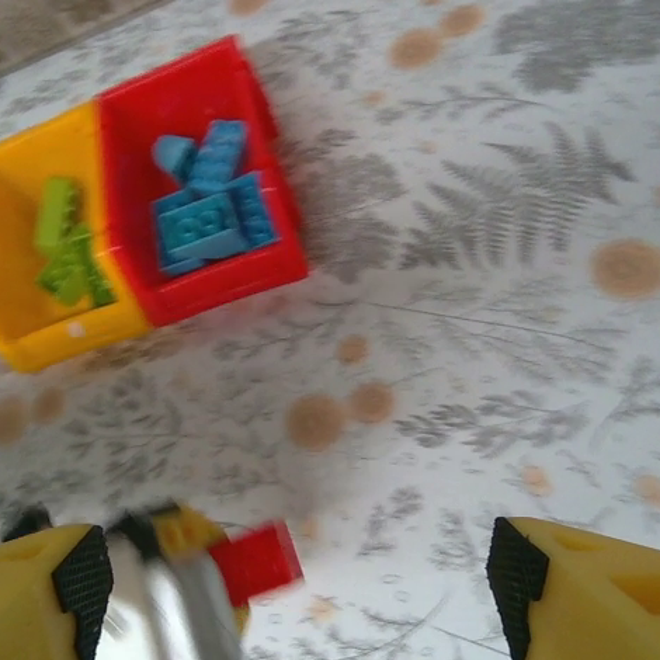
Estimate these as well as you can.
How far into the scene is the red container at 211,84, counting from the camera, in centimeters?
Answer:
41 centimeters.
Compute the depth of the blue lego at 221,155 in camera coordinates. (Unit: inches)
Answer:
17 inches.
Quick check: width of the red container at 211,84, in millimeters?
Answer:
120 millimeters.
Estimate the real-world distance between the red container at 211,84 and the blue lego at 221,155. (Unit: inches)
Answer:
2 inches.
